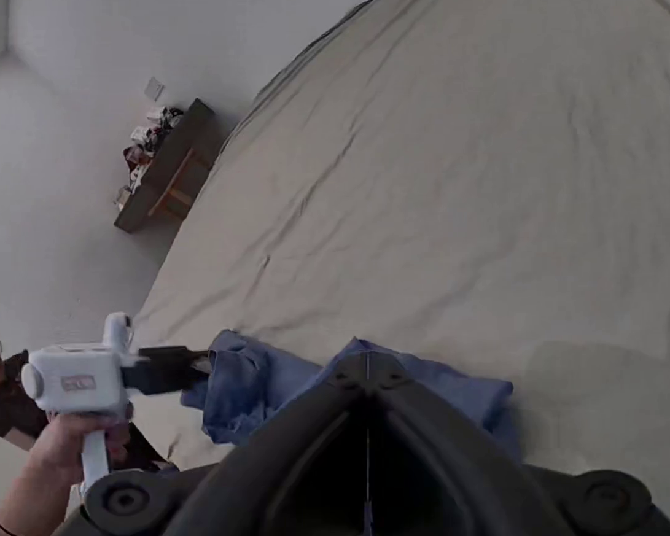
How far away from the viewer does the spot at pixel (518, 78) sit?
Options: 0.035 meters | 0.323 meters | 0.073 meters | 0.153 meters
0.323 meters

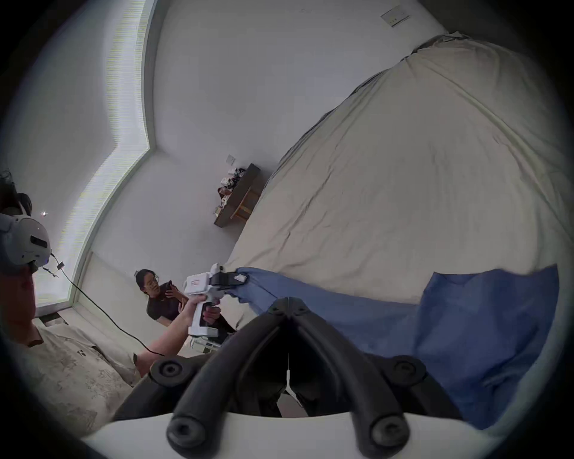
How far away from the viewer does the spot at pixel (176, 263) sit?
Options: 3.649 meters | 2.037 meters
2.037 meters

